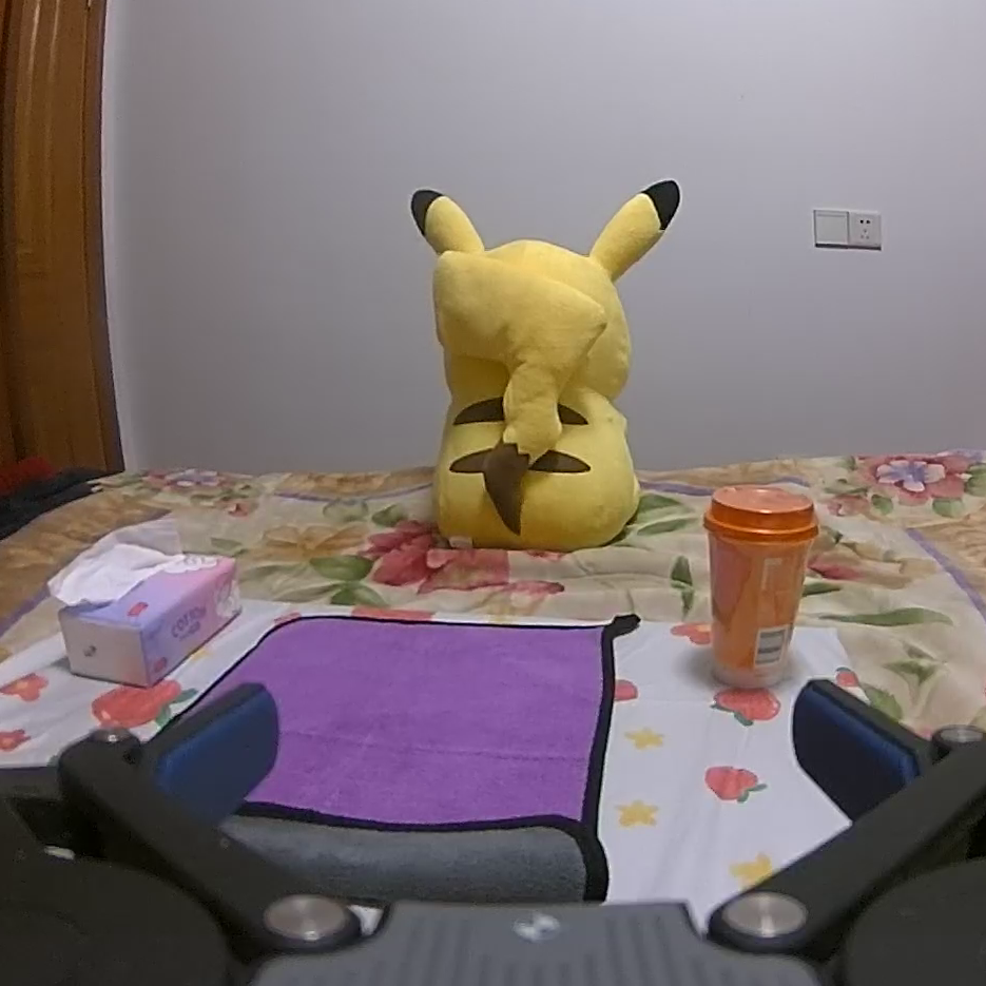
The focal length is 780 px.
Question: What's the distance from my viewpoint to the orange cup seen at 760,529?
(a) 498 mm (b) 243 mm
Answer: (a) 498 mm

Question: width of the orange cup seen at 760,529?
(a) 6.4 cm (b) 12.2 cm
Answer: (a) 6.4 cm

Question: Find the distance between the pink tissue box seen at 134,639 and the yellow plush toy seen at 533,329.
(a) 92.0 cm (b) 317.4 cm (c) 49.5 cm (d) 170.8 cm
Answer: (c) 49.5 cm

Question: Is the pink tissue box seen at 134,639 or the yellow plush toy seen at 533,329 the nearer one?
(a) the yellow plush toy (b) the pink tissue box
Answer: (b) the pink tissue box

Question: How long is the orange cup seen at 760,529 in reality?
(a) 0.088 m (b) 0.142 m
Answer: (b) 0.142 m

